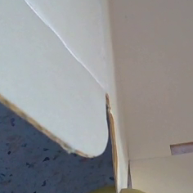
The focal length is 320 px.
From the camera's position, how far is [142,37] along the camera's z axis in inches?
6.65

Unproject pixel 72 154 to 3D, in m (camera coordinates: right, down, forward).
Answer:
(-0.010, 0.025, 0.136)

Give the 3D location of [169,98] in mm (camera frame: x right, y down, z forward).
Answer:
(33, 1, 142)

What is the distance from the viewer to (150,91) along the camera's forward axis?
0.478 feet

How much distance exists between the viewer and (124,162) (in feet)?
0.392

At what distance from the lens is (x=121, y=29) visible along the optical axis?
0.174 metres

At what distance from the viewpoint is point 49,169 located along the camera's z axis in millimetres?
134

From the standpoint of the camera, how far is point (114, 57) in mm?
162

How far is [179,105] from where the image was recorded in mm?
138

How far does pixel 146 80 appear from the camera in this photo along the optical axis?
0.150 meters

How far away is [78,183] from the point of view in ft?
0.417

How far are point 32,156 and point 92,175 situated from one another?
0.029 metres

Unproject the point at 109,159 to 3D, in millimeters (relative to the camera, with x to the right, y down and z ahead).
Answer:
(6, 26, 132)

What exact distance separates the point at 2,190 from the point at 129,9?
11.8cm
